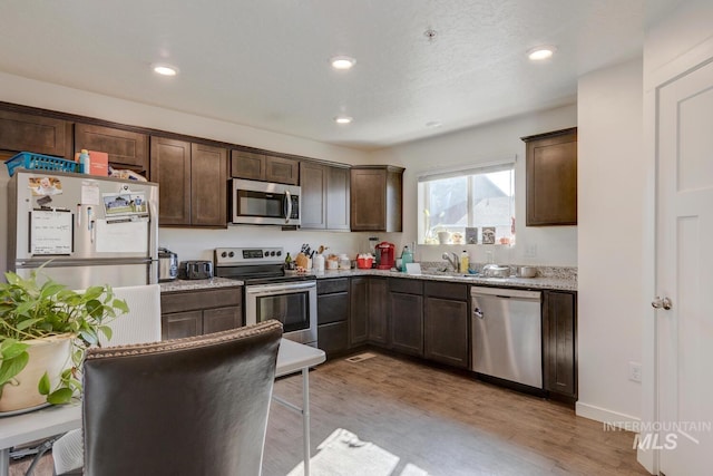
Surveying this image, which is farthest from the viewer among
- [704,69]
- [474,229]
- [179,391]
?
[474,229]

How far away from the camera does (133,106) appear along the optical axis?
332cm

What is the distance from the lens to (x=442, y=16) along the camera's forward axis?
202cm

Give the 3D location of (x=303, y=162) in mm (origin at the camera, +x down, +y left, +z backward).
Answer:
(-854, 597, -4262)

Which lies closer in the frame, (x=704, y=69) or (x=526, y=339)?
(x=704, y=69)

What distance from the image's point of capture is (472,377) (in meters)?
3.47

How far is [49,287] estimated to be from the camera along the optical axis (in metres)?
0.99

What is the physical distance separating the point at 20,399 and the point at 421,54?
253 cm

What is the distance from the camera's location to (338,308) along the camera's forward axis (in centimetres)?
408

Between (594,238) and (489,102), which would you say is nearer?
(594,238)

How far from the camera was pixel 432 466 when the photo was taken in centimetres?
209

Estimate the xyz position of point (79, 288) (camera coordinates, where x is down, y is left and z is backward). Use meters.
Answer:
(0.33, 1.84, -2.51)

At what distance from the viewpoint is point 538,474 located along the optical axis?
6.59 ft

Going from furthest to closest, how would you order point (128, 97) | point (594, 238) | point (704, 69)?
point (128, 97), point (594, 238), point (704, 69)

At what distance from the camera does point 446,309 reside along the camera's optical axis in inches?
142

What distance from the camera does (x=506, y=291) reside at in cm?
315

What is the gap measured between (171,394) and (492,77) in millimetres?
2881

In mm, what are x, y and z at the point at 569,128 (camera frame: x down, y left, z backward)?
(-889, -1737, -3076)

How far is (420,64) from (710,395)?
2.39 metres

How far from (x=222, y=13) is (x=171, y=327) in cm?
219

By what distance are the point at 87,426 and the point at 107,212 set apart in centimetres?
226

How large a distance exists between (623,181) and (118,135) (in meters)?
3.78
